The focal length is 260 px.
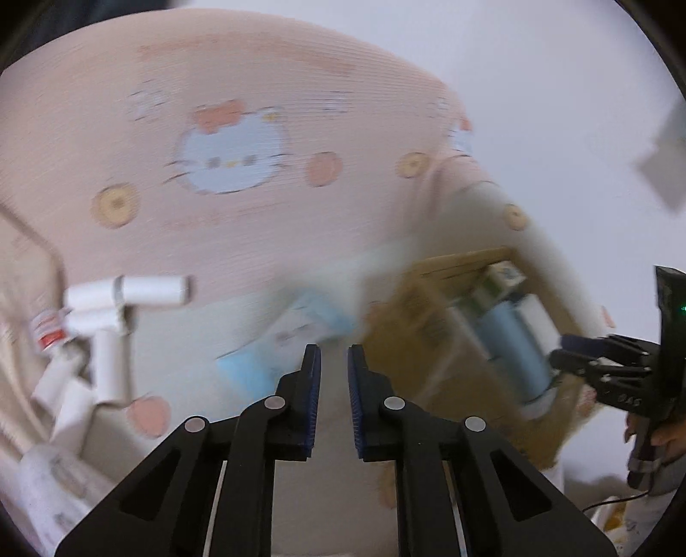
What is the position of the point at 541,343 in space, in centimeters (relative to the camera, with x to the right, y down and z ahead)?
(34.9, 10.2, 35.1)

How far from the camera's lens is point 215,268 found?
1.333ft

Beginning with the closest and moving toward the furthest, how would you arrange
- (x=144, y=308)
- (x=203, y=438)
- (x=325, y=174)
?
1. (x=203, y=438)
2. (x=144, y=308)
3. (x=325, y=174)

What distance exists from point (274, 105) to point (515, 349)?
572 mm

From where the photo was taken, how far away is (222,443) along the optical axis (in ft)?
0.20

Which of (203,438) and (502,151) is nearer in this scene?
(203,438)

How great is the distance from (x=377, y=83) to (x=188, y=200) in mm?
407

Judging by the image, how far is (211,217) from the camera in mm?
382

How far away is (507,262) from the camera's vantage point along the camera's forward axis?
44.3 cm

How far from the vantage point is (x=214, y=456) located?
0.06m

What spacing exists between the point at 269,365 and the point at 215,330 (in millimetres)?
109

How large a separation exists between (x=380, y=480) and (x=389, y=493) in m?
0.03

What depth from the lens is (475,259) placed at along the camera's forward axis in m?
0.40

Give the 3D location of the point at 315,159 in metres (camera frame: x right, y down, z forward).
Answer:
(-0.046, -0.232, 0.448)

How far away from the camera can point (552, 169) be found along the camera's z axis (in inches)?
15.32

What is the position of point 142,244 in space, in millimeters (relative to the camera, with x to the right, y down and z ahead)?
(-308, -62, 324)

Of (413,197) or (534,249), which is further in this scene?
(413,197)

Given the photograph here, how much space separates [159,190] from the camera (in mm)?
310

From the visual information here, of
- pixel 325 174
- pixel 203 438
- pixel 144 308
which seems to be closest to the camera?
pixel 203 438

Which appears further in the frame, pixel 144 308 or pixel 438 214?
pixel 438 214

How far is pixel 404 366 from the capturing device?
0.935 ft

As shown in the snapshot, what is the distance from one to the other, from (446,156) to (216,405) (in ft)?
2.21

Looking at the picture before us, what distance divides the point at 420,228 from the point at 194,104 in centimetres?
57.9
